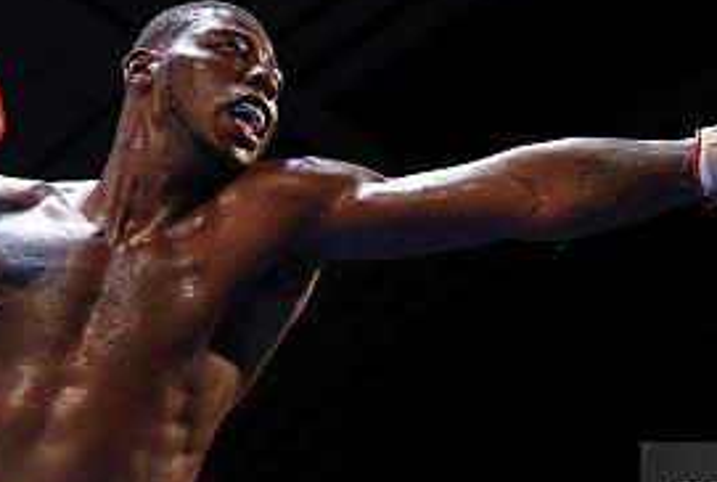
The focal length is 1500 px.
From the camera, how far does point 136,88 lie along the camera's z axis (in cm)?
257

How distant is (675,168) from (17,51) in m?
4.19

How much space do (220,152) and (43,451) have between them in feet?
1.81

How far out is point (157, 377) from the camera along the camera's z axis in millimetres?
2096

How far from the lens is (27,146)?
6.01 metres

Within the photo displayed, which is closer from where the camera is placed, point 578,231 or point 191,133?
point 578,231

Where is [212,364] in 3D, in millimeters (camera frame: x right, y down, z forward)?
(-207, 177, 2165)

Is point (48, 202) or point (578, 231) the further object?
point (48, 202)

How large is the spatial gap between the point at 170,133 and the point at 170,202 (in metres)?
0.14

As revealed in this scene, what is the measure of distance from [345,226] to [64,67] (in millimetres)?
3926

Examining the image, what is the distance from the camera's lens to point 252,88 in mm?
2427

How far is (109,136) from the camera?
6075 mm

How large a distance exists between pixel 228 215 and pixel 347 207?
197 mm

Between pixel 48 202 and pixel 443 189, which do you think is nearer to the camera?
pixel 443 189

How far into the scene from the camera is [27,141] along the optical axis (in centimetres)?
600

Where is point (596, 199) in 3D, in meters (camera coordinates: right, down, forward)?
(0.31, -0.05, 1.95)

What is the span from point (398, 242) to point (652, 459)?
5496 mm

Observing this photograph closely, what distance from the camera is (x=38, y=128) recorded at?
5965mm

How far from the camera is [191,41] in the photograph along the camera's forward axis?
2.52m

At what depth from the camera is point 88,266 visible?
2234mm

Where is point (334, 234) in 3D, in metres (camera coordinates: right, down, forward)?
(-0.03, -0.01, 2.12)
